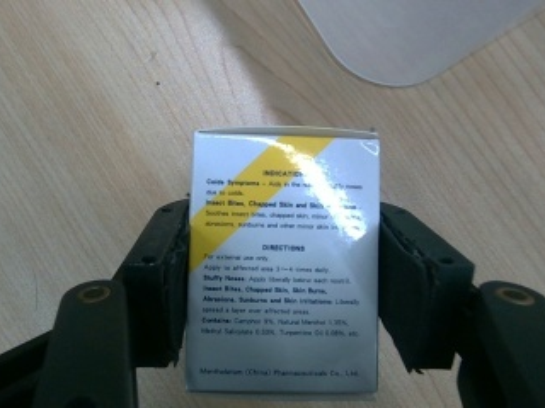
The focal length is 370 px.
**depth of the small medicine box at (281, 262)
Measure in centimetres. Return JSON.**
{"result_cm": 8.6}

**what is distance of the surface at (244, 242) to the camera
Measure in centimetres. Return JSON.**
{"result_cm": 8.6}

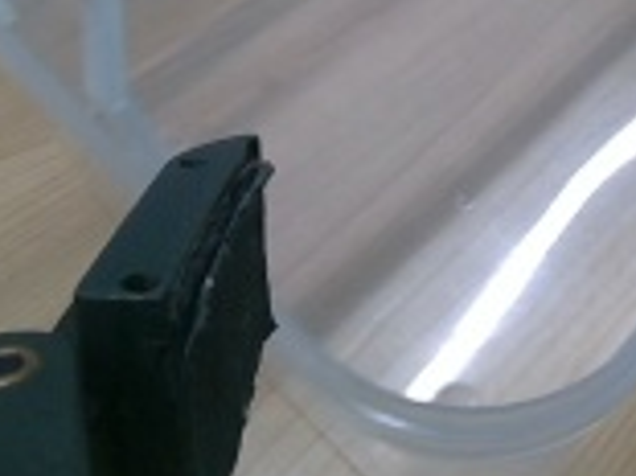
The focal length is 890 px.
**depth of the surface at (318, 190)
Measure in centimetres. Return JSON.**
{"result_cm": 26.5}

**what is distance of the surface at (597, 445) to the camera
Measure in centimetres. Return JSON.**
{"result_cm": 22.2}

